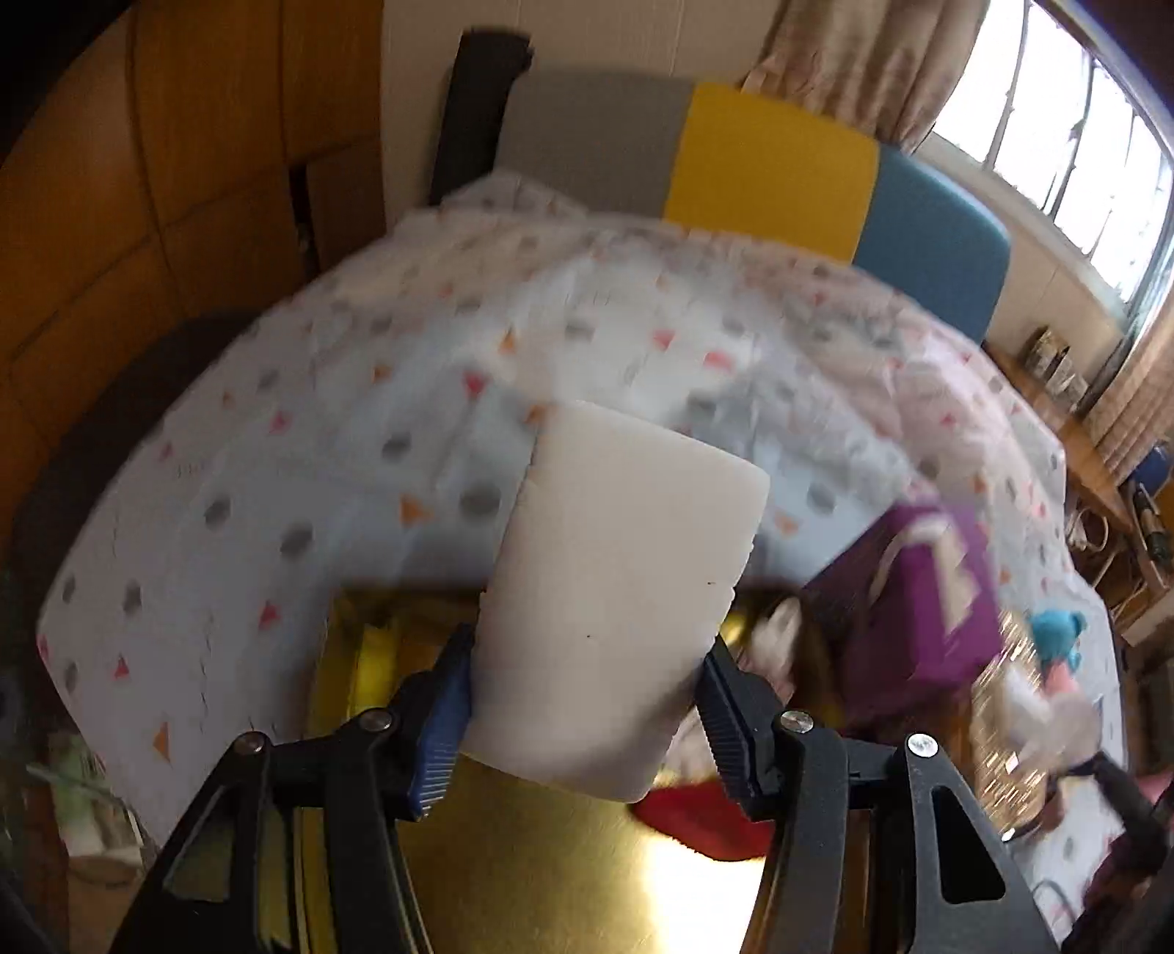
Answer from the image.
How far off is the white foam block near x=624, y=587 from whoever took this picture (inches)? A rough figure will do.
Roughly 4 in.

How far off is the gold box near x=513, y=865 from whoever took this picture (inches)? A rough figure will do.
Roughly 7 in.

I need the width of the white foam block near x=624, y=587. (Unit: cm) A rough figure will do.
Just about 6 cm.

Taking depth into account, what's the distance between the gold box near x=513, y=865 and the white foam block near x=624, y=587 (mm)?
200 mm or so.

